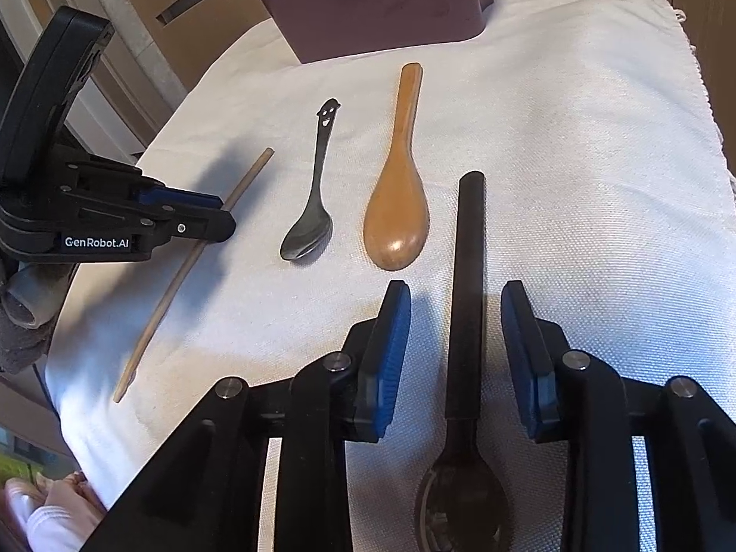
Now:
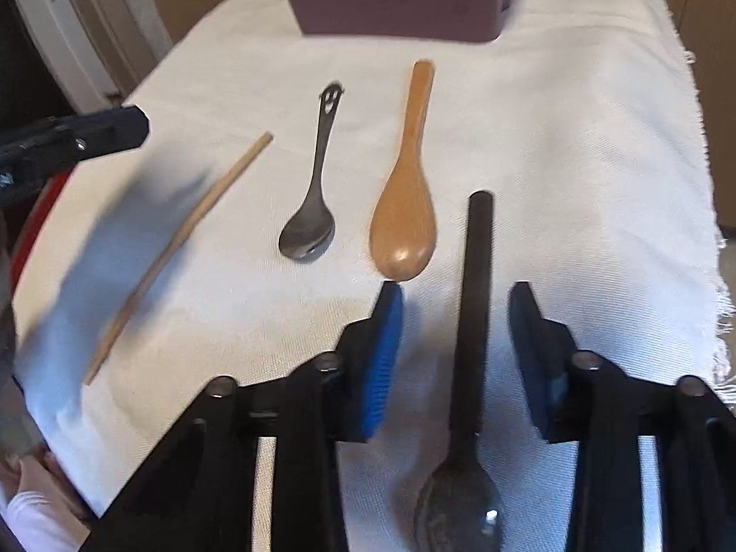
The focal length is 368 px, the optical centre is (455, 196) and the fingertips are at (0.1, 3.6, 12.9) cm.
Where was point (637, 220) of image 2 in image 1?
[636, 174]
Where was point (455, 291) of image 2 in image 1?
[449, 273]
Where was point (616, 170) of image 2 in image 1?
[606, 127]
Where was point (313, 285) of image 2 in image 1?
[314, 284]
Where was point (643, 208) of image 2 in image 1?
[641, 162]
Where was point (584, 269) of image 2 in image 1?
[583, 232]
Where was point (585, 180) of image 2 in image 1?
[575, 142]
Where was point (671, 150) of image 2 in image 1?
[667, 102]
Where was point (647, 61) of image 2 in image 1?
[632, 23]
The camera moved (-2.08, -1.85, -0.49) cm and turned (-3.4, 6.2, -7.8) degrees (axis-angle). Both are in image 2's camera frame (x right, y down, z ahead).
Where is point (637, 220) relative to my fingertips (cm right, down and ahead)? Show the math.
Match in image 1: (636, 174)
Lens distortion: large, but it mostly cancels out here
Corrected for the turn = (636, 174) rotated by (3.4, -6.2, 7.8) degrees = (592, 175)
Disparity in x = 592 - 637 = -45 px
Pixels from centre = 592 - 455 = 137 px
Depth = (focal length · move right - pixels from centre · move ahead) / disparity = (368 · (-2.08) - 137 · (-0.49)) / (-45) = (-765.44 - (-67.13)) / (-45) = -698.31 / (-45) = 15.5 cm
Right of the camera ≈ 8.5 cm
Down from the camera ≈ 1.1 cm
From the fingertips = (right, down, depth) - fingertips = (8.5, 1.1, 15.5) - (0.1, 3.6, 12.9) = (8.4, -2.5, 2.6) cm
Would the fingertips close on that exact spot? no
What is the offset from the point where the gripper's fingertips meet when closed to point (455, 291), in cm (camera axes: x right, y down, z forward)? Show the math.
Match in image 1: (449, 273)
Lens distortion: small
Corrected for the turn = (449, 273) rotated by (3.4, -6.2, 7.8) degrees = (400, 247)
Disparity in x = 400 - 455 = -55 px
Pixels from centre = 400 - 455 = -55 px
Depth = (focal length · move right - pixels from centre · move ahead) / disparity = (368 · (-2.08) - (-55) · (-0.49)) / (-55) = (-765.44 - 26.95) / (-55) = -792.39 / (-55) = 14.4 cm
Right of the camera = (x - centre x) · depth / focal length = (455 - 455) · 14.4 / 368 = 0.0 cm
Down from the camera = (y - centre y) · depth / focal length = (291 - 196) · 14.4 / 368 = 3.7 cm
From the fingertips = (right, down, depth) - fingertips = (0.0, 3.7, 14.4) - (0.1, 3.6, 12.9) = (-0.1, 0.1, 1.5) cm
Would the fingertips close on that exact spot? maybe
